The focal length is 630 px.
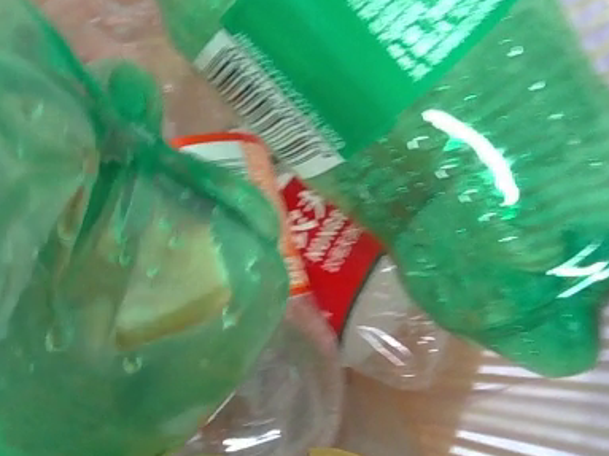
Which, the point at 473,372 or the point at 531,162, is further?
the point at 473,372

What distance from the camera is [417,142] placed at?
0.377ft

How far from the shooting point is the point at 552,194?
4.79 inches

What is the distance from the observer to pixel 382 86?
0.108 metres

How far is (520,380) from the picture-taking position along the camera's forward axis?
18.6 cm

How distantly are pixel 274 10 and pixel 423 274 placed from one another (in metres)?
0.062

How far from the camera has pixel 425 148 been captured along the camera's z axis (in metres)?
0.116

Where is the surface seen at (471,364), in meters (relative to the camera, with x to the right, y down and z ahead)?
(0.053, 0.044, 0.202)

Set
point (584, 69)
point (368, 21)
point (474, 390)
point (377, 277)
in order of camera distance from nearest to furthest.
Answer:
point (368, 21) → point (584, 69) → point (377, 277) → point (474, 390)

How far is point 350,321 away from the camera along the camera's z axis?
0.575 feet

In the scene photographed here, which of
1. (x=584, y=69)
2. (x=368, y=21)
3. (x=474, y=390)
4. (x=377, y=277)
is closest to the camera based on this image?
(x=368, y=21)

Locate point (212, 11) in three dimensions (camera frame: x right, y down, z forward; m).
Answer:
(-0.017, -0.040, 0.115)

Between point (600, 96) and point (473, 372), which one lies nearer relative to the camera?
point (600, 96)

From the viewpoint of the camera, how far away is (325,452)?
0.089 meters

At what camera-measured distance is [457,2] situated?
0.108 m

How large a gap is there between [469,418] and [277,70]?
133 millimetres

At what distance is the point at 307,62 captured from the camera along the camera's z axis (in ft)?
0.356

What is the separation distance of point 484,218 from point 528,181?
0.010 m

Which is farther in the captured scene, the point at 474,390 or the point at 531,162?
the point at 474,390

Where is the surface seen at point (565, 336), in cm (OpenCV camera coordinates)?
(5.2, 2.2, 12.8)

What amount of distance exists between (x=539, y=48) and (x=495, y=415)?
0.371 feet

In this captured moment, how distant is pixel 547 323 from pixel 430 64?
57 millimetres

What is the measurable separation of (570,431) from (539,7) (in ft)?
0.351
